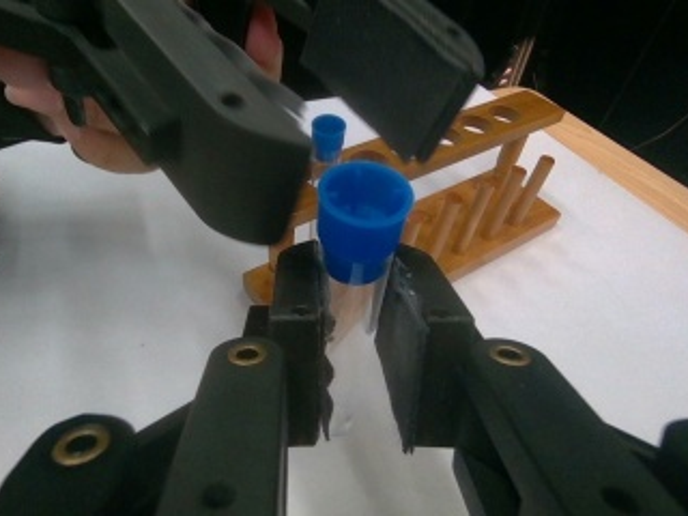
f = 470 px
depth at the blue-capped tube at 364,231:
0.065m.
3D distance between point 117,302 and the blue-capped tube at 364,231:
0.262m.
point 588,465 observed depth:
0.050m.
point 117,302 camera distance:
0.281m.
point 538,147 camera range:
0.469m.
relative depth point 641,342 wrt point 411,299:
0.228m.
